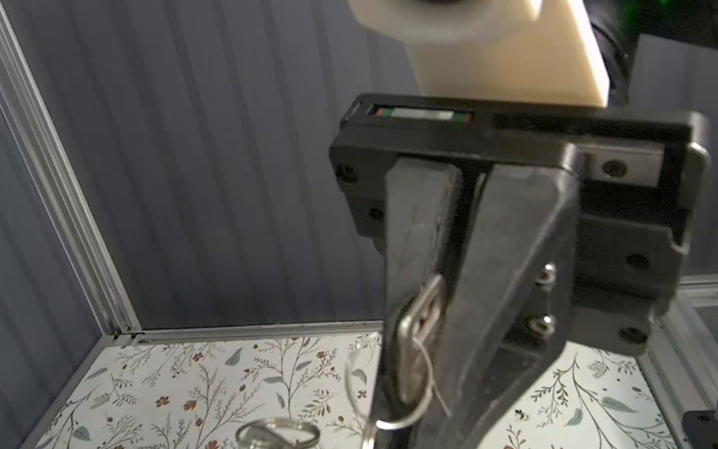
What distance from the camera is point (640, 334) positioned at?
154 millimetres

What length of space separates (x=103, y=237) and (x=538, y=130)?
743 mm

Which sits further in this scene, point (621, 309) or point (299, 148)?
point (299, 148)

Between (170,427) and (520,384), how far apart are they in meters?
0.558

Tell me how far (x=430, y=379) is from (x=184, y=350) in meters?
0.664

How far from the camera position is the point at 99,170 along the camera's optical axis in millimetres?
699

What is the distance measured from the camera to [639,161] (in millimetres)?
130

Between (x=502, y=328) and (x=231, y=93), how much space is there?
564 millimetres

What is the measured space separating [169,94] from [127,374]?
13.79 inches

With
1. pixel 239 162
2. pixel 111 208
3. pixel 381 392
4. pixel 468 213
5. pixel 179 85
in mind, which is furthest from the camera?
pixel 111 208

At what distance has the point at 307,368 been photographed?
65.1 cm

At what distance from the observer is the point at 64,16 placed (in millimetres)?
604

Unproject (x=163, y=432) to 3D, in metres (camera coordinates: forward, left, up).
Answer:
(0.600, 0.229, -0.227)

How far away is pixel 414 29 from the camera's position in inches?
3.92

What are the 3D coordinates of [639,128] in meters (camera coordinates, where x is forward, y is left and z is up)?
(0.131, -0.071, 0.023)

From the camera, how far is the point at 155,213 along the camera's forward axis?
0.721 metres

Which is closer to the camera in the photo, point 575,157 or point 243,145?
point 575,157

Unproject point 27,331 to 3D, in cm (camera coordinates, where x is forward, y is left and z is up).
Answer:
(65.8, 42.6, -12.8)

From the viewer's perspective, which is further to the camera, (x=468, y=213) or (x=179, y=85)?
(x=179, y=85)

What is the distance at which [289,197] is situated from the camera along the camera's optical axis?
684mm

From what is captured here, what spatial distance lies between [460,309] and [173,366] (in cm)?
65.3

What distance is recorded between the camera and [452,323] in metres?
0.120

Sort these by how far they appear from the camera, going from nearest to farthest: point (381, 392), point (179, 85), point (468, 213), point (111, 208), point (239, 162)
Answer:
1. point (381, 392)
2. point (468, 213)
3. point (179, 85)
4. point (239, 162)
5. point (111, 208)
